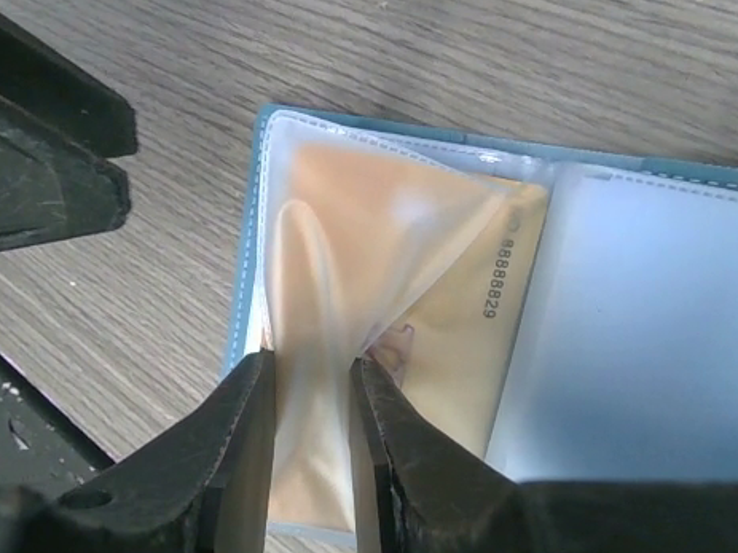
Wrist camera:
- true distance the point at [98, 458] to the point at [515, 257]: 7 inches
- the point at [609, 164] compared to the point at [204, 549], nearer: the point at [204, 549]
- depth of the point at [420, 362]: 6 inches
- the point at [515, 257] camera distance: 6 inches
